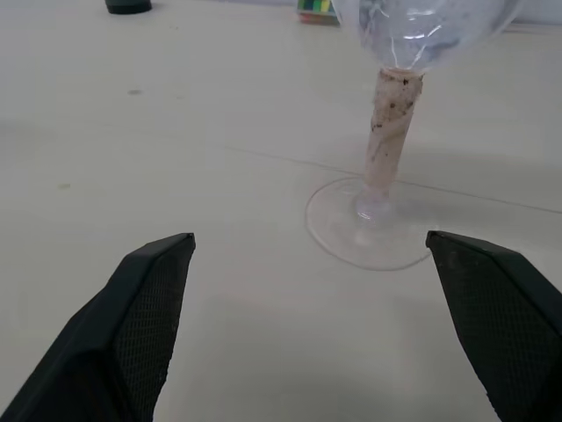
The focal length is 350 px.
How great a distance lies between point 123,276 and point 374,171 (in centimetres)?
12.3

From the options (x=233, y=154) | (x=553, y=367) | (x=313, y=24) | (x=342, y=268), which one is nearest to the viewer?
(x=553, y=367)

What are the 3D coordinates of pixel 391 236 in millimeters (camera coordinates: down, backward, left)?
(13, -181, -61)

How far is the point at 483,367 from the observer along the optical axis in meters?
0.076

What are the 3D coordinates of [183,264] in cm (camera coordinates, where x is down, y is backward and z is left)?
(1.4, -9.1, 2.4)

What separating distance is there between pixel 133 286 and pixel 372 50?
0.388 ft

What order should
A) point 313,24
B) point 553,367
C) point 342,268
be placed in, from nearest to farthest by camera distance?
point 553,367 < point 342,268 < point 313,24

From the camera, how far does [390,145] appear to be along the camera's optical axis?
148mm

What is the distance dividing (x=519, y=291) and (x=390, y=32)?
100 millimetres

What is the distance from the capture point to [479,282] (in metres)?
0.078

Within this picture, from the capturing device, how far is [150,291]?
0.070 meters

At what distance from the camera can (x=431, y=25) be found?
0.121 metres

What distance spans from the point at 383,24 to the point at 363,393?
0.124 m

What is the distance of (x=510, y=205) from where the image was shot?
0.198 meters

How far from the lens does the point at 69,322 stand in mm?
60

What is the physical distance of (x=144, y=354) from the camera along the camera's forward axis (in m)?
0.066

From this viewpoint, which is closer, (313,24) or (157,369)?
(157,369)

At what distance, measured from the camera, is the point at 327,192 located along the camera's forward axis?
20.6cm

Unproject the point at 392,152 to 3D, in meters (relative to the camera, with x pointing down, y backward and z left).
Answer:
(-0.026, -0.150, -0.052)

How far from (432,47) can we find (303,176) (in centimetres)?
10.9

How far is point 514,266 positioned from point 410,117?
85 millimetres

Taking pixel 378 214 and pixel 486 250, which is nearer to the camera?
pixel 486 250
